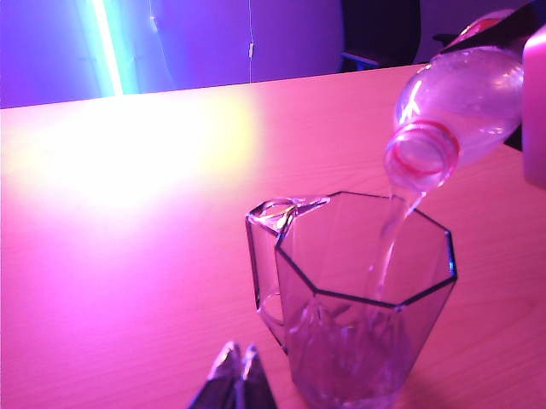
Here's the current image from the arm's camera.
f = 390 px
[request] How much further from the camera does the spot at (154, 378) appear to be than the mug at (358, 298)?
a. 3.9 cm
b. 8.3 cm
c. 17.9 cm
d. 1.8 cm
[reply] b
